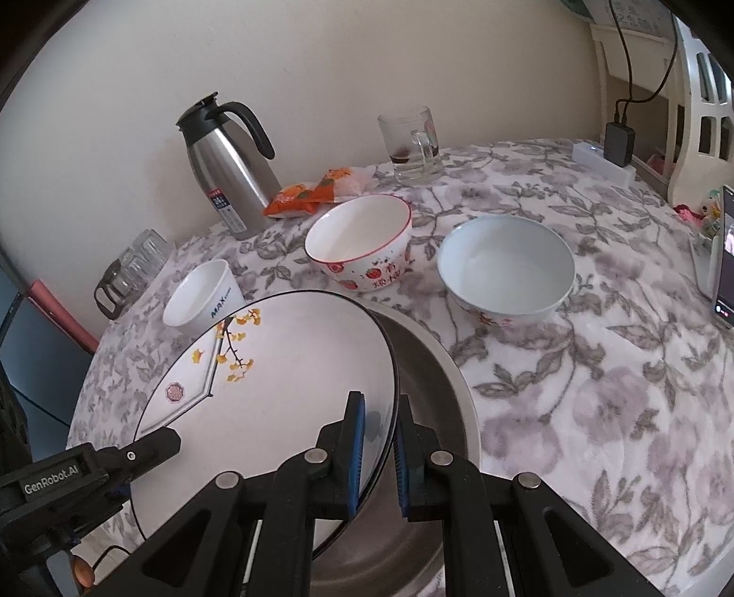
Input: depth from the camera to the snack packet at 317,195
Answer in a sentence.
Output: The photo places the snack packet at 317,195 at a depth of 0.44 m.
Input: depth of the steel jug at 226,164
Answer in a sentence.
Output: The photo places the steel jug at 226,164 at a depth of 0.41 m.
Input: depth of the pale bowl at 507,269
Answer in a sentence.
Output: The photo places the pale bowl at 507,269 at a depth of 0.24 m.
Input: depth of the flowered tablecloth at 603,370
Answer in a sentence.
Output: The photo places the flowered tablecloth at 603,370 at a depth of 0.17 m.
